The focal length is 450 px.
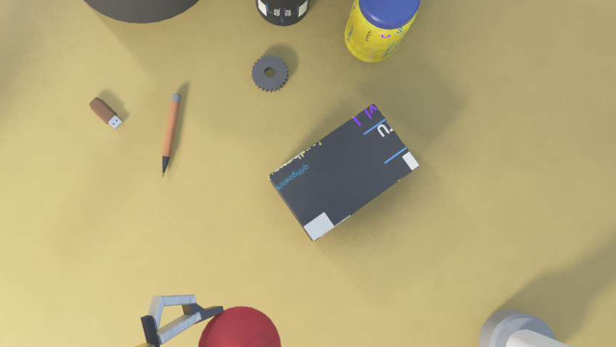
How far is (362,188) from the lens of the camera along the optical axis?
488mm

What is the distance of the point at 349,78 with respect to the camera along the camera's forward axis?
55.5 cm

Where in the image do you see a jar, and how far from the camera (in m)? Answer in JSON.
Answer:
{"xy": [380, 20], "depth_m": 0.456}

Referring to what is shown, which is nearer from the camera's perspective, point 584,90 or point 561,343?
point 561,343

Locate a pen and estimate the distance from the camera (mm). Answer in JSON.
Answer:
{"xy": [171, 130], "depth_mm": 524}

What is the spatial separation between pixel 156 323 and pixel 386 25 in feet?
1.15

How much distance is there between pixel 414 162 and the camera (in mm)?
495

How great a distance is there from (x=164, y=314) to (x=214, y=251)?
0.291 ft

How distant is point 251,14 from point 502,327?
46.4 cm

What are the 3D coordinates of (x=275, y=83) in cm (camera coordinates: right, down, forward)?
(-3.9, -10.7, 53.8)

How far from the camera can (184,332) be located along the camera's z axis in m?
0.51

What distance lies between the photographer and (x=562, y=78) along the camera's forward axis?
57.1 centimetres

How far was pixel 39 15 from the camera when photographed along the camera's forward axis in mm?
542

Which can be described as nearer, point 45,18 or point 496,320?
point 496,320

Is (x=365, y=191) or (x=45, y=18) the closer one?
(x=365, y=191)

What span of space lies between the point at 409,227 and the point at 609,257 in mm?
243

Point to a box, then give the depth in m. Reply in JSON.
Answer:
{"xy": [343, 172], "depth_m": 0.489}

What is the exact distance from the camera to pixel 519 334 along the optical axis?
483 mm

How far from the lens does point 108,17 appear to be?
547 mm

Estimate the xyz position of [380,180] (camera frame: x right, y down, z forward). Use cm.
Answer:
(7.8, 0.8, 49.0)

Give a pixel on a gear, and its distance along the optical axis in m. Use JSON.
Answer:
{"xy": [269, 65], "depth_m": 0.541}
